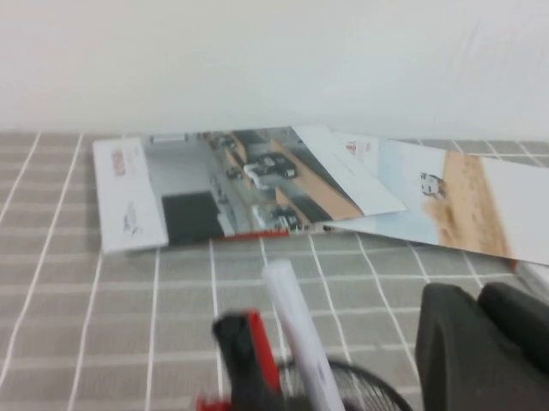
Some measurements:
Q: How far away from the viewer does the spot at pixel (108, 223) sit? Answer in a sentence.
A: The estimated depth of the spot at pixel (108, 223) from the camera is 19 in.
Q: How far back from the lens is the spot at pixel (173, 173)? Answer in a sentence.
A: The spot at pixel (173, 173) lies at roughly 22 in from the camera.
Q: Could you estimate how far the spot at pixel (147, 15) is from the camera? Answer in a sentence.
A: Seen from the camera, the spot at pixel (147, 15) lies at a depth of 23 in.
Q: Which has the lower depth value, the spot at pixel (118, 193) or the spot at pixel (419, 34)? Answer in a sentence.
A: Comparing the spot at pixel (118, 193) and the spot at pixel (419, 34), the smaller distance from the camera belongs to the spot at pixel (118, 193).
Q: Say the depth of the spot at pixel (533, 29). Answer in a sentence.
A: Relative to the camera, the spot at pixel (533, 29) sits at a depth of 25 in.
